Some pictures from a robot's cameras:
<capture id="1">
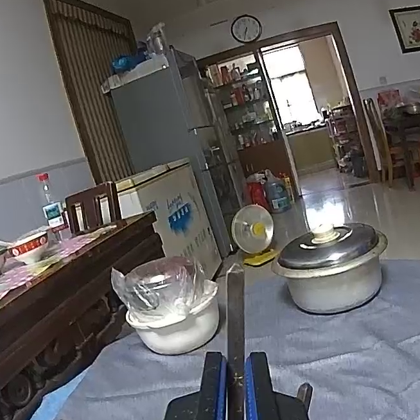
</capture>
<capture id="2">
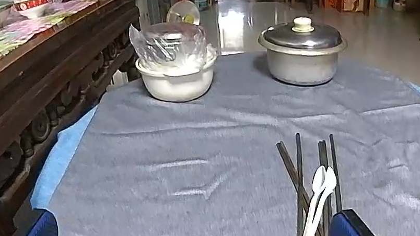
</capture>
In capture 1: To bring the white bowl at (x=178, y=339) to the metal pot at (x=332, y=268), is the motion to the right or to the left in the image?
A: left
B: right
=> B
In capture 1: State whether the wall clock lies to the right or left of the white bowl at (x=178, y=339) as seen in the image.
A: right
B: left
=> A
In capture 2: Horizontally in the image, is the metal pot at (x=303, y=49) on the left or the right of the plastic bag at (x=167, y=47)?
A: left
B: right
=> B
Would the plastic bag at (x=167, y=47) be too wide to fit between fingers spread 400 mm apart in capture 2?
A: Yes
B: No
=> B
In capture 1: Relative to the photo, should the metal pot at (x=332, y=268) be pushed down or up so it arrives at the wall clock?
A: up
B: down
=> A
